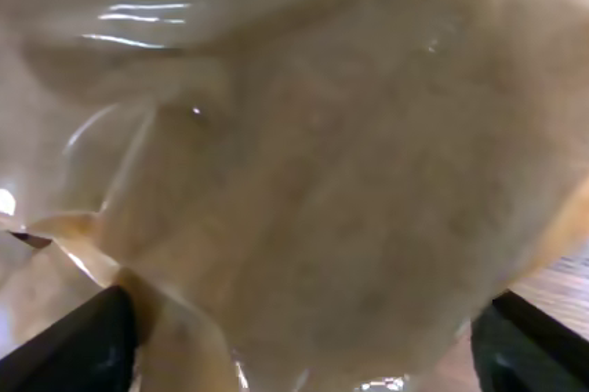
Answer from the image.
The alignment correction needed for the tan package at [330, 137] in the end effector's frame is 0.4 cm to the right and 3.6 cm up.
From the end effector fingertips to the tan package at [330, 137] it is 3.7 cm.
